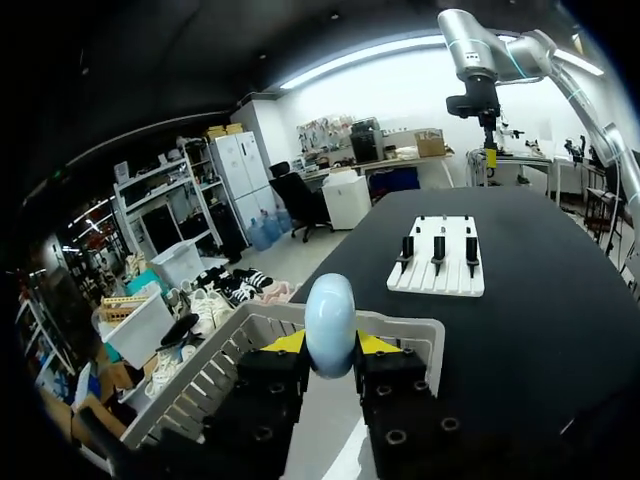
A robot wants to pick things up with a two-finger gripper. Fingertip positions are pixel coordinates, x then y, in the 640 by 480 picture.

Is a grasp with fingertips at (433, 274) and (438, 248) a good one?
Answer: Yes

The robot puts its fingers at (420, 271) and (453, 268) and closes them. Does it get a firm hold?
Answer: Yes

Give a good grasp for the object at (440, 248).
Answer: [[427, 259], [450, 260]]

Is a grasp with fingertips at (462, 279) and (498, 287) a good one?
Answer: No

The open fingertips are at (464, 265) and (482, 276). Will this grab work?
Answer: Yes

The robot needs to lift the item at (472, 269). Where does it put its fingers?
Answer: [[455, 268], [489, 275]]

